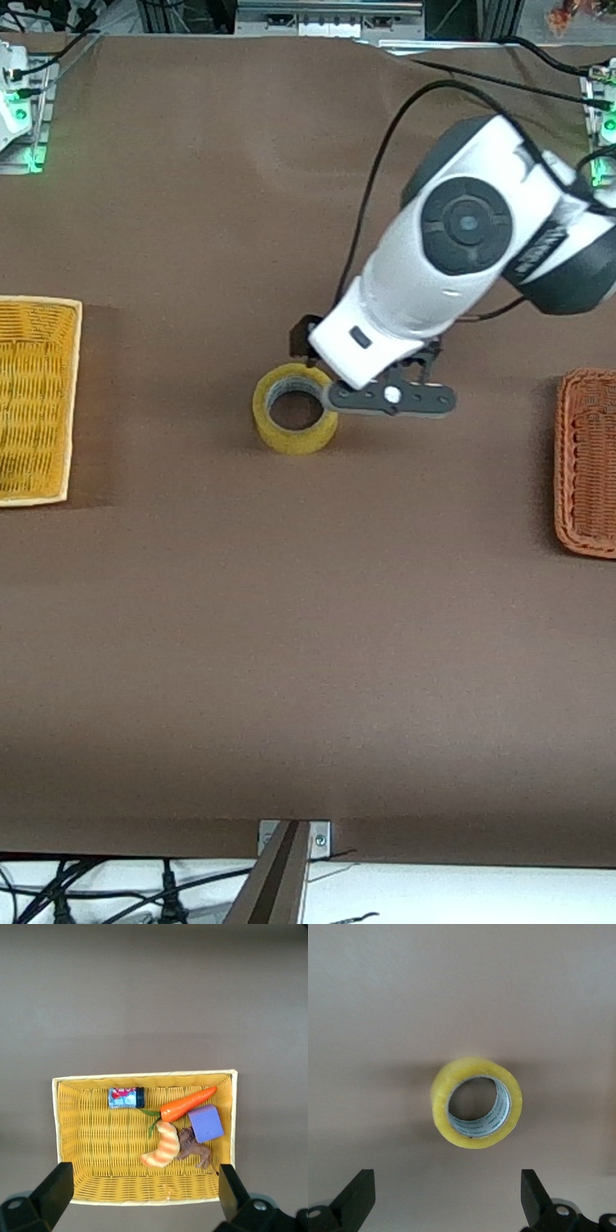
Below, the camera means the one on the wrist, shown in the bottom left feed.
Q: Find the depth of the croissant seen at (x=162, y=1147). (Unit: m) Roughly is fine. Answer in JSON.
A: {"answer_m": 0.57}
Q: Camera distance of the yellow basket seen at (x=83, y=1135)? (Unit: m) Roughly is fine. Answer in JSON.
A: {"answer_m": 0.60}
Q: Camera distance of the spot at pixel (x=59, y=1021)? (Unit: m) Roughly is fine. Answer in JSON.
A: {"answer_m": 0.58}
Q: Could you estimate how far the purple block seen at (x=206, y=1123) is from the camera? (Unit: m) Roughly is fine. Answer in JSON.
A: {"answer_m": 0.54}
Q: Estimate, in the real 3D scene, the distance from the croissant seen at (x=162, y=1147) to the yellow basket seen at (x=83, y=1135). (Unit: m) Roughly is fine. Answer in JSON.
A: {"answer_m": 0.19}
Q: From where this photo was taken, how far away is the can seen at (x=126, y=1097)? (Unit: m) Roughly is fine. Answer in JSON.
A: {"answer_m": 0.54}
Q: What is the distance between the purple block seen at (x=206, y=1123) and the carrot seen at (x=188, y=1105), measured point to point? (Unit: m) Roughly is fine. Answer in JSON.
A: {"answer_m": 0.06}
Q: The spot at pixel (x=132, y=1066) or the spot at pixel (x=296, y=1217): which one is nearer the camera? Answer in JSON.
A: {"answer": "spot at pixel (x=296, y=1217)"}
